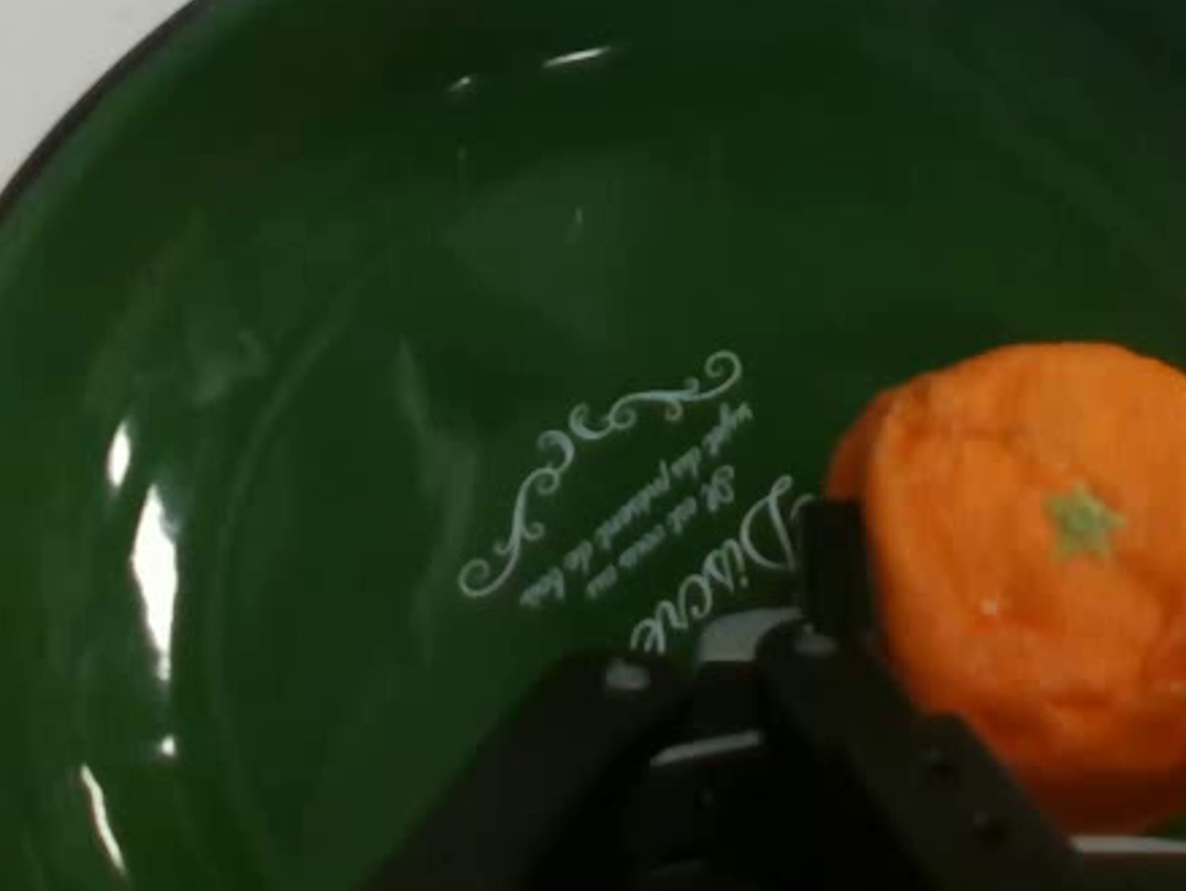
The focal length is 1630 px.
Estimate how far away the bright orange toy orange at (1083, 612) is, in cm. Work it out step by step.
Physical size ≈ 5.3 cm
Opposite edges: (989, 350), (1159, 824)
Size in the image = √((1159 − 989)² + (824 − 350)²) = 504 px
Depth = focal length × physical size / size in the image = 1630 × 5.3 / 504 = 17.1 cm
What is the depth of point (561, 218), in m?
0.26
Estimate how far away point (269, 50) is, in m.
0.24
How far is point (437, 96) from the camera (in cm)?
25.7
